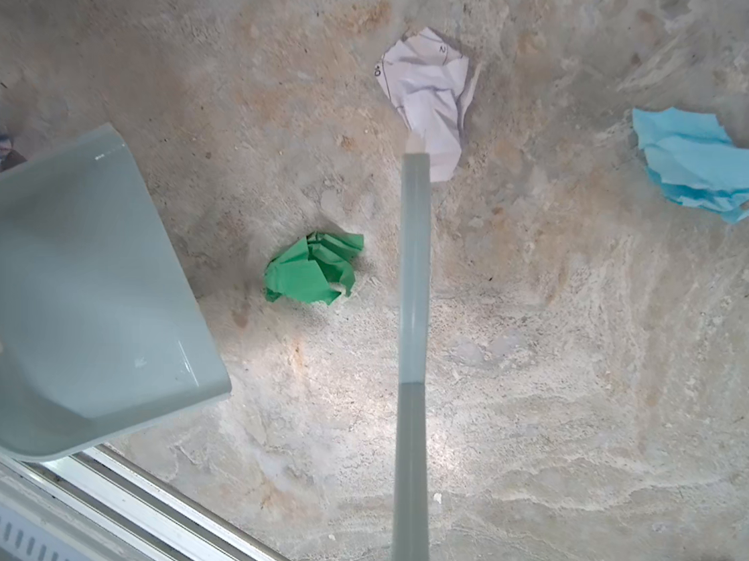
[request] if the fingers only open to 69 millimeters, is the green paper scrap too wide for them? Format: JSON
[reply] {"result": false}
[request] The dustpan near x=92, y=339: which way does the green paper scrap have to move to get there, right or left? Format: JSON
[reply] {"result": "left"}
